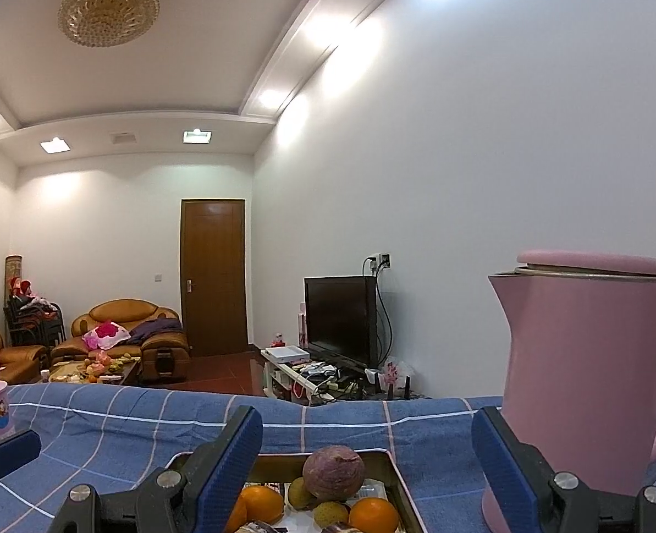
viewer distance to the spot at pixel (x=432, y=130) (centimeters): 141.4
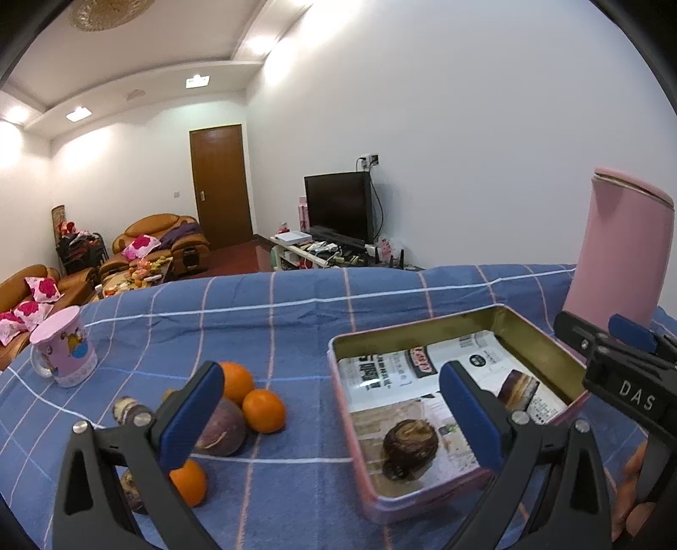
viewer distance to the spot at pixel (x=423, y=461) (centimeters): 13.4
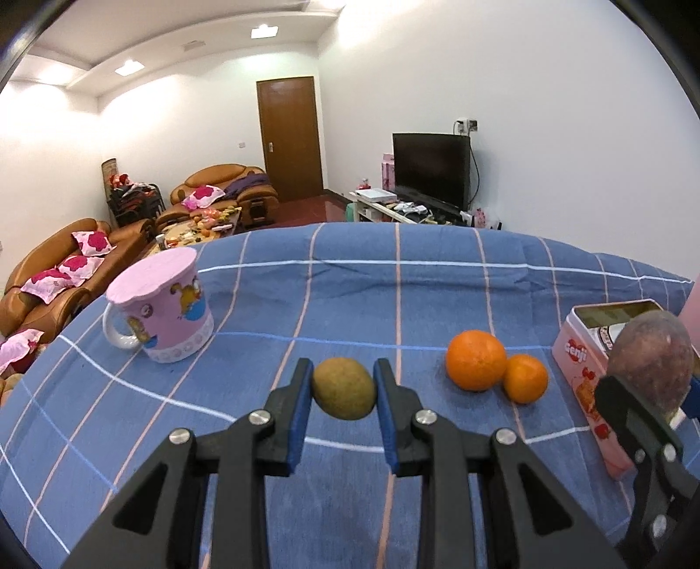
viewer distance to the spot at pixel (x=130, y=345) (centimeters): 21.8
